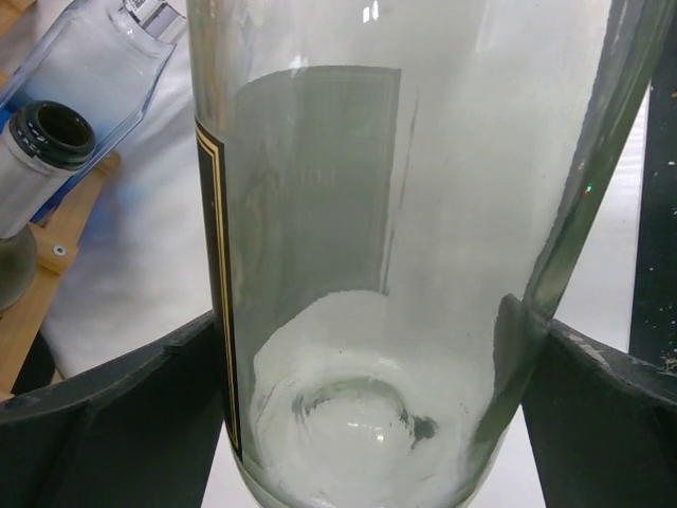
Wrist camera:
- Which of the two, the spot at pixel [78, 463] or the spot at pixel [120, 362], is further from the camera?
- The spot at pixel [120, 362]
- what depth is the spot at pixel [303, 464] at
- Around 0.104m
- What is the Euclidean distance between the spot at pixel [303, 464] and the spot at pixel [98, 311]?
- Around 0.391m
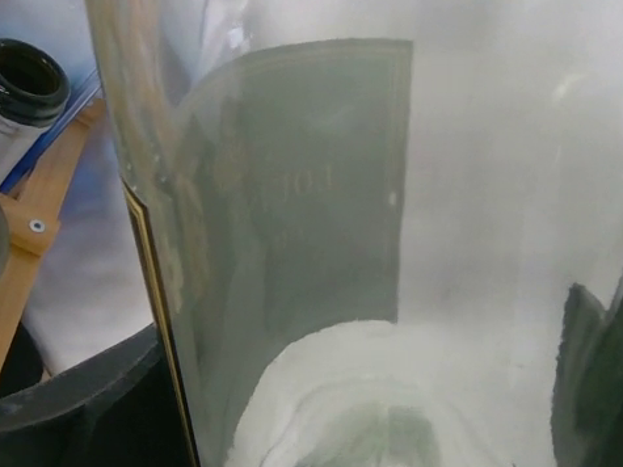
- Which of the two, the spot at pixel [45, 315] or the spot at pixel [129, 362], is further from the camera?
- The spot at pixel [45, 315]
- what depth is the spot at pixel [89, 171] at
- Around 0.418m
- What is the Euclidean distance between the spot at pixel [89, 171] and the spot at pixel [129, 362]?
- Around 0.347m
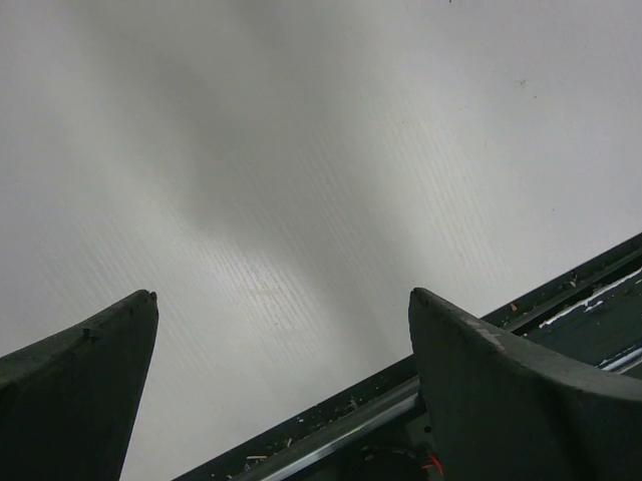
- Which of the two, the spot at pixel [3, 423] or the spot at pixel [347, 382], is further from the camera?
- The spot at pixel [347, 382]
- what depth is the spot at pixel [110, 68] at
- Around 0.256m
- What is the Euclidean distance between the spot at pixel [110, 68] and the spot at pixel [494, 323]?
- Around 0.323m
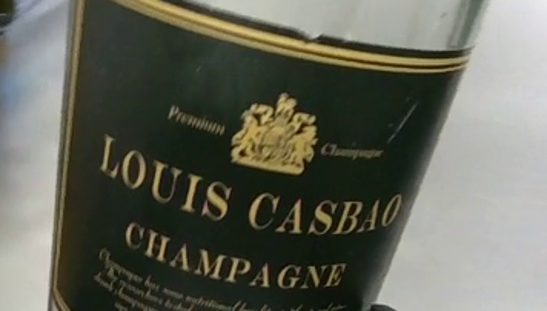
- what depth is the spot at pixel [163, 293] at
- Around 0.128m
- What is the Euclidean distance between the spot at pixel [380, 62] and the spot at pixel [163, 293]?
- Around 0.059m
